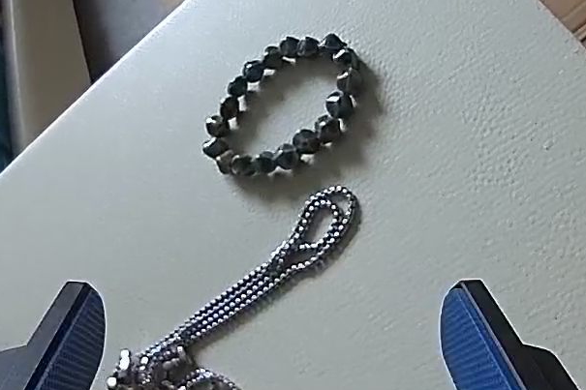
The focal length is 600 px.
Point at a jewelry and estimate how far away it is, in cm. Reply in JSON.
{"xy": [326, 130], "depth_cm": 22.0}
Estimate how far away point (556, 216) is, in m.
0.167
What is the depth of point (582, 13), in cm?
63.0
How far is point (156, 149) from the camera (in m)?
0.278
